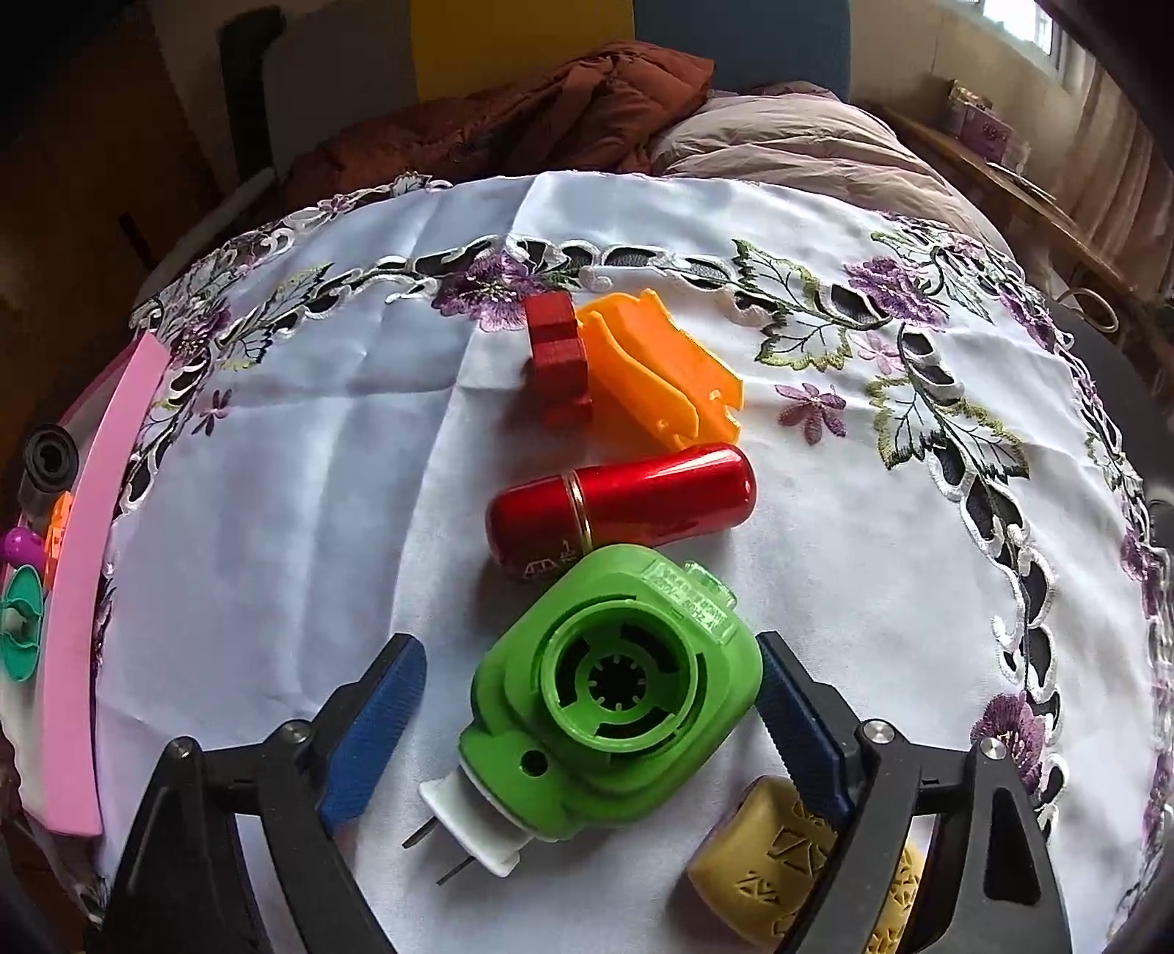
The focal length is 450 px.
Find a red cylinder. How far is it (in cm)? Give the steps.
Location: (544, 525)
Endpoints: (489, 542), (752, 471)
Apparent span = sqrt((752 - 489)**2 + (542 - 471)**2) = 272 px
Real span ~ 7.0 cm
Distance = focal length * real span / apparent span = 450 * 7.0 / 272 = 11.6 cm
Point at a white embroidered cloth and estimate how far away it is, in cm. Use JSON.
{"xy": [340, 415], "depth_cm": 15.3}
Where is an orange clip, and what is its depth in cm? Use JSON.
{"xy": [682, 395], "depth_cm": 11.9}
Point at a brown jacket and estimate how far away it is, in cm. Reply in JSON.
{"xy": [475, 133], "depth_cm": 36.9}
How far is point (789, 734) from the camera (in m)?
0.08
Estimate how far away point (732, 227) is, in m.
0.20
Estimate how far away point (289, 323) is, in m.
0.18
